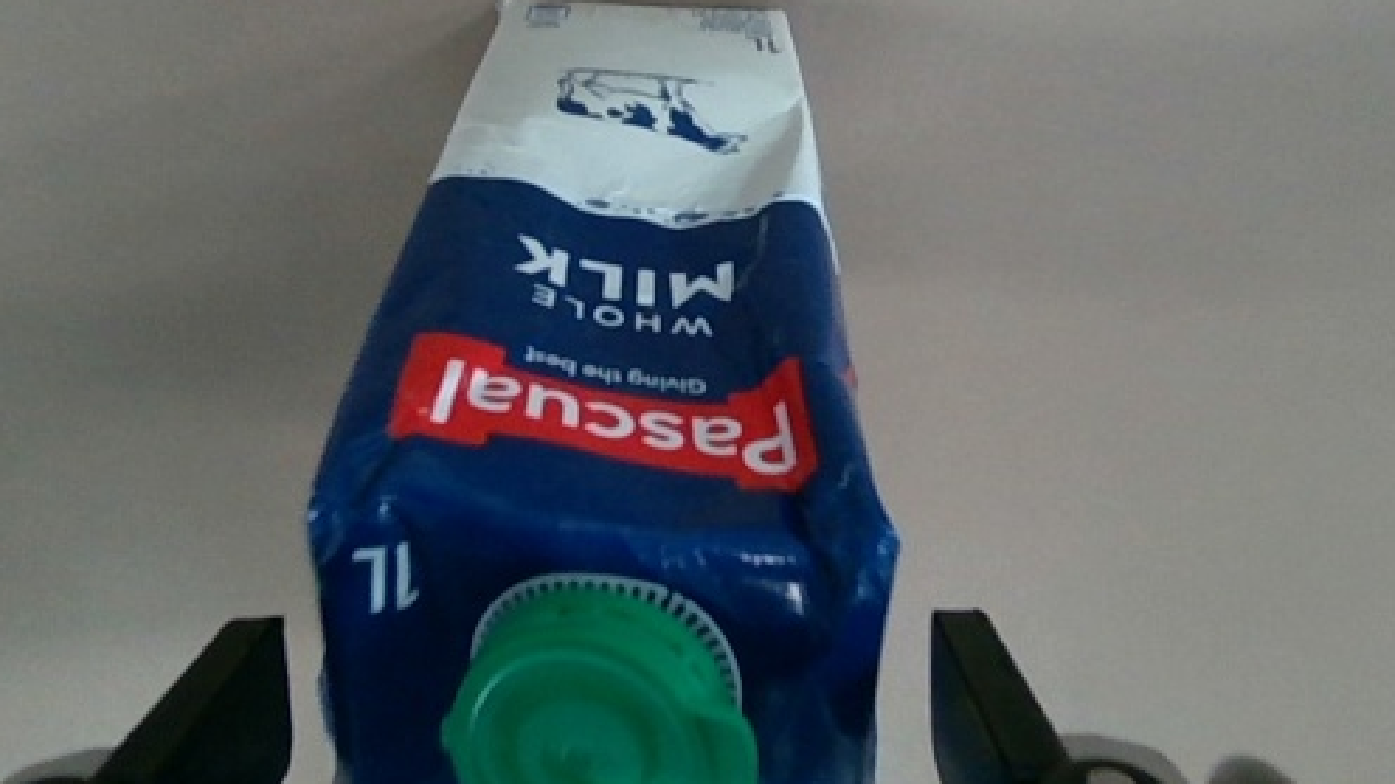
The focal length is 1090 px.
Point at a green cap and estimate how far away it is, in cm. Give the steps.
Position in the image: (597, 734)
Edge pixels: (445, 724), (749, 724)
Size in the image = 749 - 445 = 304 px
Physical size ~ 3.3 cm
Distance = focal length * physical size / size in the image = 1090 * 3.3 / 304 = 11.8 cm
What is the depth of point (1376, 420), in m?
0.357
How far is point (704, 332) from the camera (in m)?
0.162
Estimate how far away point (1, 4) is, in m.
0.280
